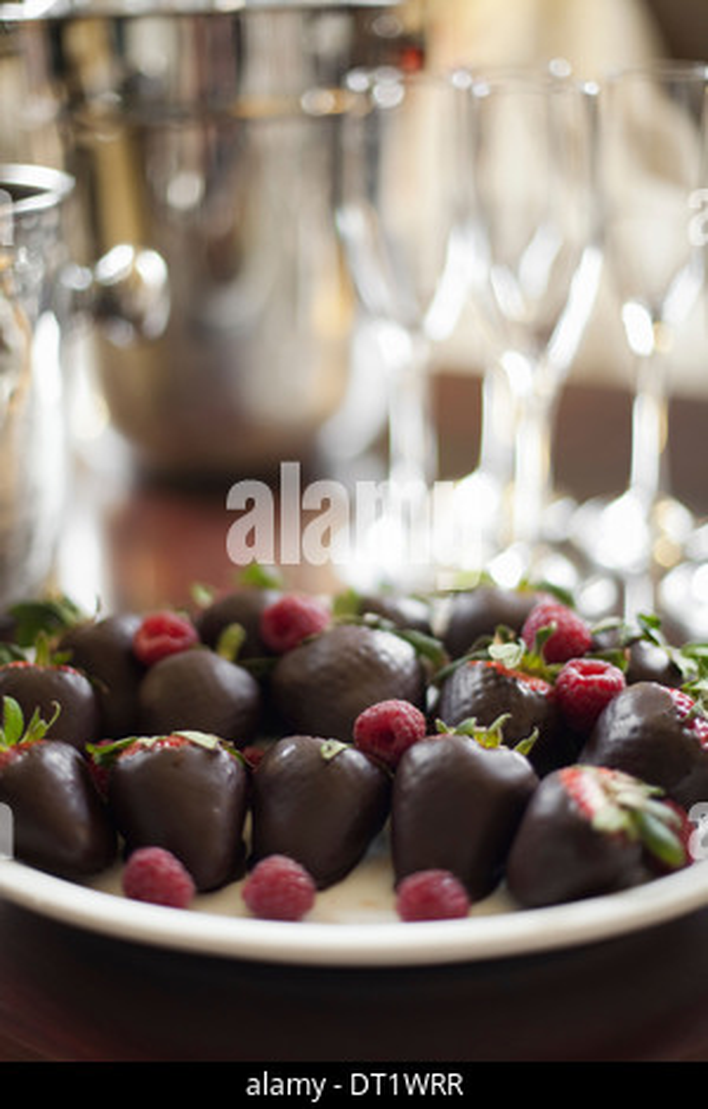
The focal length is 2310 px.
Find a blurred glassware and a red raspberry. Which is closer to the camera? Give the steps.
Blurred glassware: pixel (532, 284), depth ≈ 93.4 cm
Red raspberry: pixel (279, 890), depth ≈ 60.9 cm
Compare the depths: 60.9 < 93.4
Answer: red raspberry
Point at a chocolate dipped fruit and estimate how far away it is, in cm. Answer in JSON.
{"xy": [459, 805], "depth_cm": 61.7}
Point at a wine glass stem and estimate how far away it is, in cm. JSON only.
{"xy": [532, 468], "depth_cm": 98.2}
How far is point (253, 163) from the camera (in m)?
1.001
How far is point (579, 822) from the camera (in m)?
0.601
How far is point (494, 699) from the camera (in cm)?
66.5
